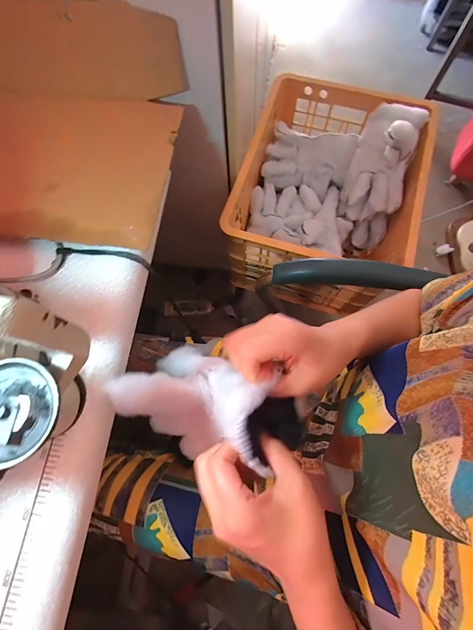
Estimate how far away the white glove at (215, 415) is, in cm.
29.8
